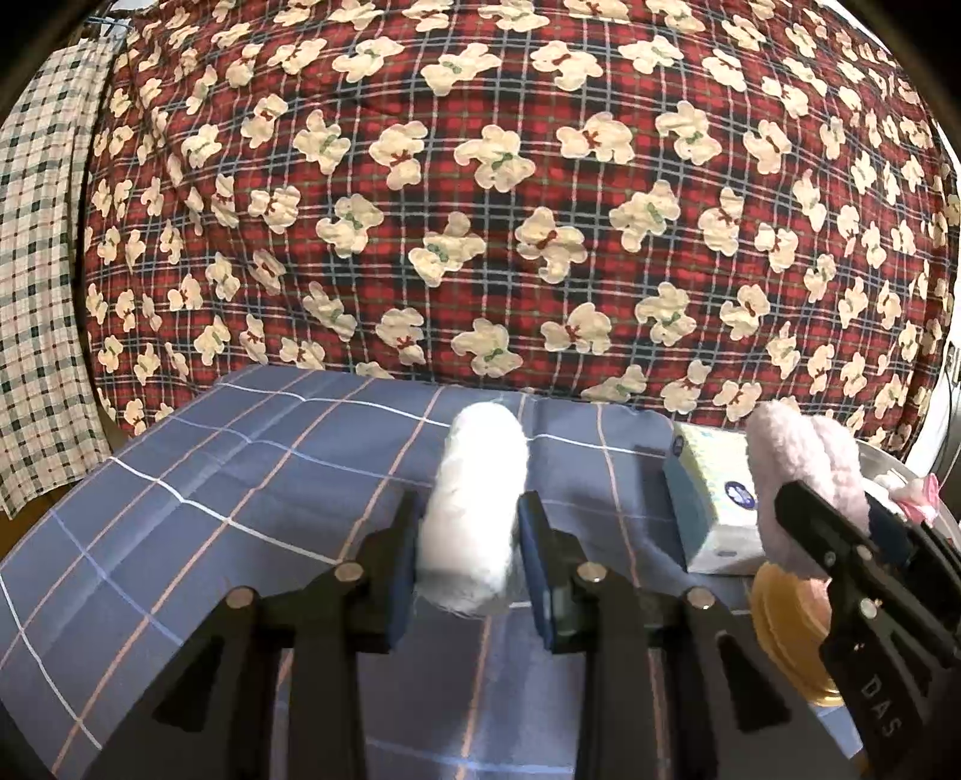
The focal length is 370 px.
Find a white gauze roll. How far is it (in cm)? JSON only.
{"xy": [465, 543], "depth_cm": 9.4}
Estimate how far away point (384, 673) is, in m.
0.137
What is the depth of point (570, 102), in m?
0.252
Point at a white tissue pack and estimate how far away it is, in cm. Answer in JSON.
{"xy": [706, 464], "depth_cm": 22.5}
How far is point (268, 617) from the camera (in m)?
0.065
